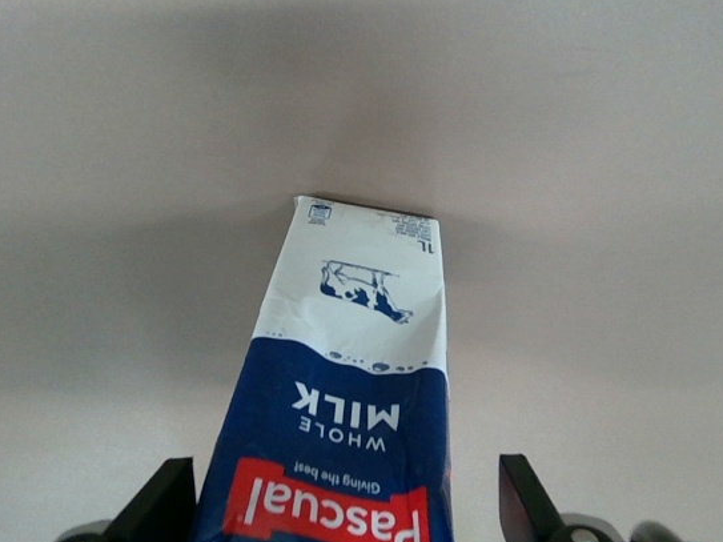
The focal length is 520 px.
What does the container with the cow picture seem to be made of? It seems to be made of coated cardboard.
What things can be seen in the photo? A blue and white milk carton and two black gripper fingers are in view against a plain pale surface.
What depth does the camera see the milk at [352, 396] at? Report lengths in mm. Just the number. 159
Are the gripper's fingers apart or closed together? Apart
